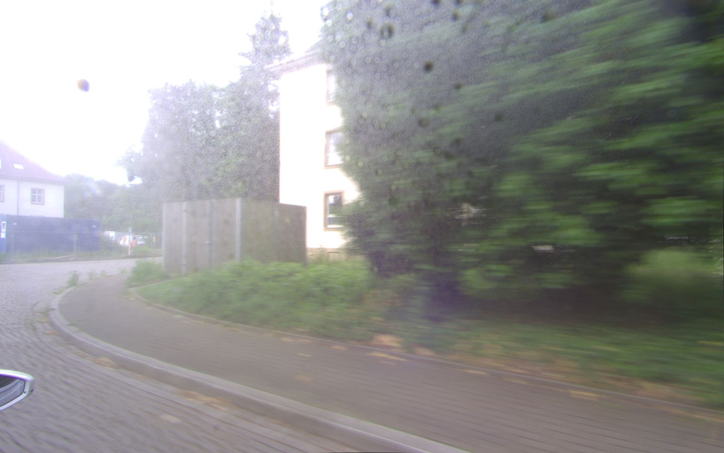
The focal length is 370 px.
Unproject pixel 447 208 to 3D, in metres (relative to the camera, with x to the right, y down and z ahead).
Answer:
(1.06, -0.30, 4.63)

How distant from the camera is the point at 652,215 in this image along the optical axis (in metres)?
3.75

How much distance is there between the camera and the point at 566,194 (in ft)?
13.0

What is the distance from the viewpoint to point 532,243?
14.0 feet

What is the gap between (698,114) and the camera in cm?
335

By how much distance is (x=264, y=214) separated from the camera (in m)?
12.5

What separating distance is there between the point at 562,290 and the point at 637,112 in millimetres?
2010

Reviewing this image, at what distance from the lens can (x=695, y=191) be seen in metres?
3.53

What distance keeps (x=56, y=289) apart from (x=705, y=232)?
1491 centimetres

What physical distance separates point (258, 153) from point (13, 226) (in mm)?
18850

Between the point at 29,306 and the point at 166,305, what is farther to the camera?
the point at 29,306

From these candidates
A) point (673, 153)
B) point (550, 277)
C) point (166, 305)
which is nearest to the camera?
point (673, 153)

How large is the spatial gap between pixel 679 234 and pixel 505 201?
5.46 ft

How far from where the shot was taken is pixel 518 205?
4230 mm

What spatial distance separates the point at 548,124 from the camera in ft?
12.6

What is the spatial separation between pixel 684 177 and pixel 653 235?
63 cm

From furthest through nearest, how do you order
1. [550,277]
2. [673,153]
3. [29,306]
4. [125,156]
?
[125,156] → [29,306] → [550,277] → [673,153]

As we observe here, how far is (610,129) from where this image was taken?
353 cm

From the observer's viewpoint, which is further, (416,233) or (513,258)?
(416,233)

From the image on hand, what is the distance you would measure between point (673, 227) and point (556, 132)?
1.33 meters

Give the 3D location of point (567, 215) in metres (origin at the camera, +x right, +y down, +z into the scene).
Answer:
(2.20, -0.18, 3.99)

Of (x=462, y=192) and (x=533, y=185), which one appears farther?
(x=462, y=192)

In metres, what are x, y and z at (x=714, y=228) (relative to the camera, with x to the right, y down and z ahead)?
(3.38, -0.05, 3.56)
